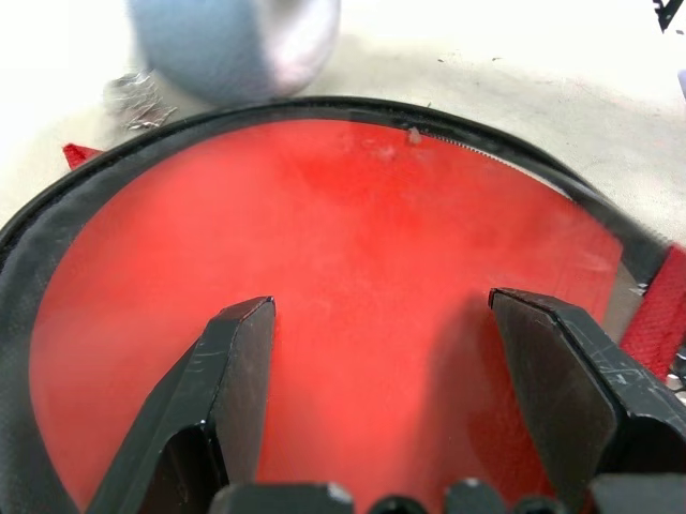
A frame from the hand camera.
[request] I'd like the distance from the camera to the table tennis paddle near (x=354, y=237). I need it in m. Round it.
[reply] 0.13
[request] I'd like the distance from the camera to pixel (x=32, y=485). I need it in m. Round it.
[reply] 0.08
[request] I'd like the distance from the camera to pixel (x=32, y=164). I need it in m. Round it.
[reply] 0.16
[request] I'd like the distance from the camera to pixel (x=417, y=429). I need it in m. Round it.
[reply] 0.09
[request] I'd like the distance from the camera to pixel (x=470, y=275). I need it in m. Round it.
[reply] 0.12
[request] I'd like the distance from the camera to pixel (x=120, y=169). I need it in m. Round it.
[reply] 0.14
